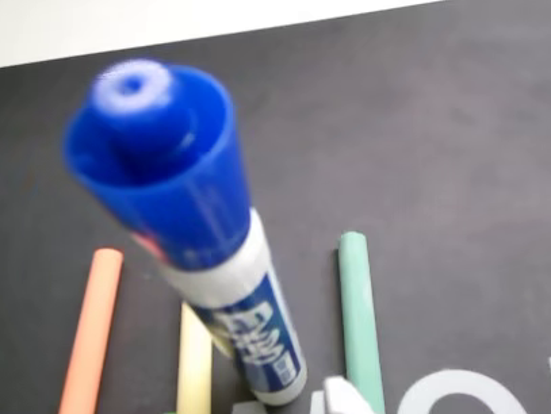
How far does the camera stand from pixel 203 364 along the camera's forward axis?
14.5 centimetres

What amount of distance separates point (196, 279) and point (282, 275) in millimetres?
98

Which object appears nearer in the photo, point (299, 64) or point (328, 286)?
point (328, 286)

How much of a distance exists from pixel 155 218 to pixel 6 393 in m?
0.138

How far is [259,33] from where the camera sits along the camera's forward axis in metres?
0.235

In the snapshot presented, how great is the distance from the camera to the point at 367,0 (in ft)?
0.793

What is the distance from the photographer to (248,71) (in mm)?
222

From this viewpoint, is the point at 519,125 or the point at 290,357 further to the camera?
the point at 519,125

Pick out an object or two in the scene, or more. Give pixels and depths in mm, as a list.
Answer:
- cap [157, 161]: 51 mm

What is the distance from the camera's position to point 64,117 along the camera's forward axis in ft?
0.720

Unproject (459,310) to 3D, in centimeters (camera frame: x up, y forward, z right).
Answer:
(-3.3, 15.0, 5.9)

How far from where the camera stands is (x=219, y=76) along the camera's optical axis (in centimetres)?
22.2

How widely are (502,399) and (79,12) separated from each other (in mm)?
274

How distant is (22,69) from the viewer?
24.1 centimetres

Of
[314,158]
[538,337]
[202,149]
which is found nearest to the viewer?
[202,149]

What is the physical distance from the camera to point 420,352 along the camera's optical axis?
145 millimetres

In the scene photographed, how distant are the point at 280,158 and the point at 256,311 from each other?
11.5 centimetres

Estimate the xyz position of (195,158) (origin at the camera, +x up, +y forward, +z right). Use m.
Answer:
(0.005, 0.053, -0.009)
